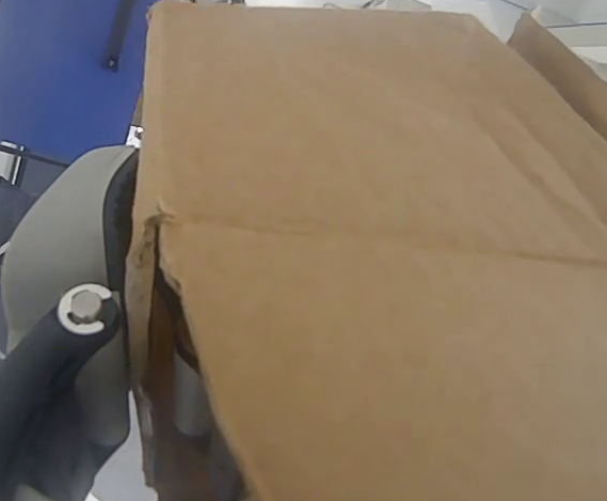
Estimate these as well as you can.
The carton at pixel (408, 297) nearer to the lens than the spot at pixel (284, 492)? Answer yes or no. No
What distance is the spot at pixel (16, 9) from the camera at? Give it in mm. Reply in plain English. Seen from the camera, the spot at pixel (16, 9) lies at a depth of 519mm.
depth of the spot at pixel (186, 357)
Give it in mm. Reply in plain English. In camera coordinates, the spot at pixel (186, 357) has a depth of 88mm.
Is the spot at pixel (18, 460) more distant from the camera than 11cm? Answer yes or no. No
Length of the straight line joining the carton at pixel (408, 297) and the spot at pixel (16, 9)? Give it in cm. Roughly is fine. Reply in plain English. Between the carton at pixel (408, 297) and the spot at pixel (16, 9), the distance is 63cm.
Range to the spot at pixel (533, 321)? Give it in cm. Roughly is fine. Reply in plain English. From the viewpoint of this photo, the spot at pixel (533, 321) is 9cm away.
